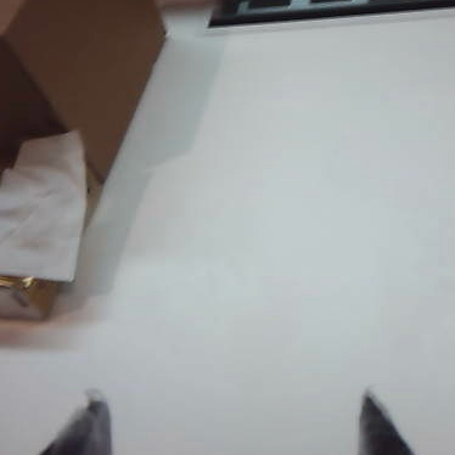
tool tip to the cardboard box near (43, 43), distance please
approximately 0.427 metres
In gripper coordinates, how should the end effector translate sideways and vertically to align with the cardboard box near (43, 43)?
left: 0.197 metres, then down: 0.053 metres
